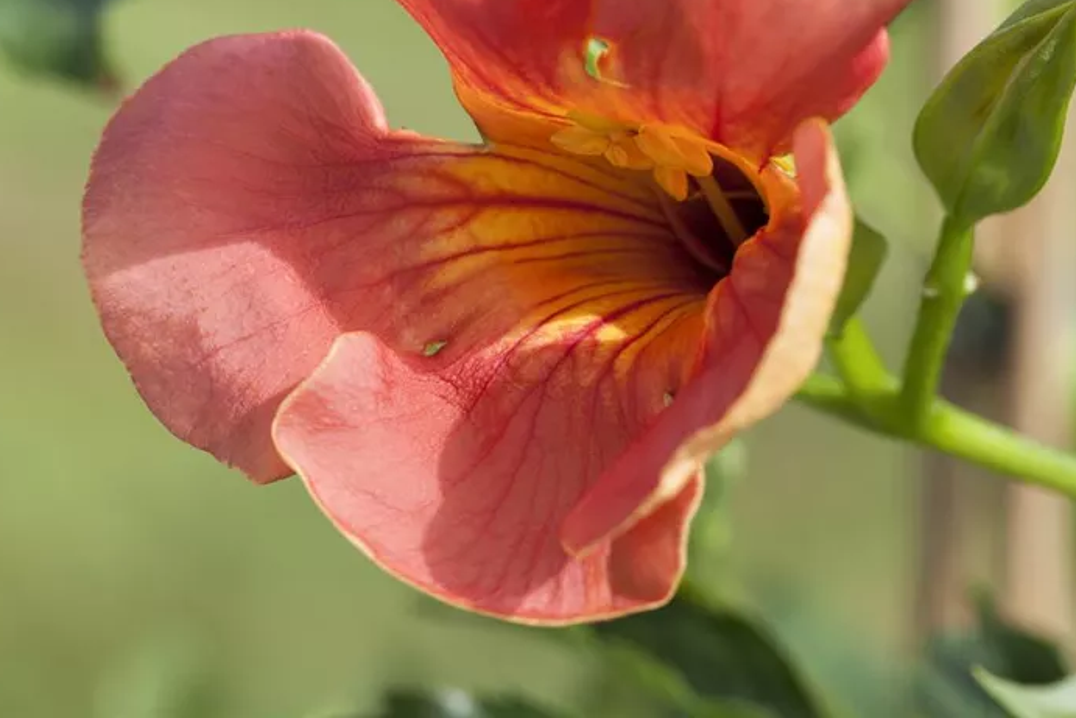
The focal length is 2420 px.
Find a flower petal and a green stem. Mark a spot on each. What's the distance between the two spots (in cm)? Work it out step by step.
Flower petal: at (335, 239), depth ≈ 19.5 cm
Green stem: at (936, 321), depth ≈ 19.5 cm
Difference across the image ≈ 4.9 cm
Depth difference = 19.5 - 19.5 = 0.0 cm
Straight-line distance = √(difference across the image² + depth difference²) = √(4.9² + 0.0²) = 4.9 cm
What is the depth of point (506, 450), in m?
0.184
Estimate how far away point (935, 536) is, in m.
0.349
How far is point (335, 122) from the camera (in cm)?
19.6
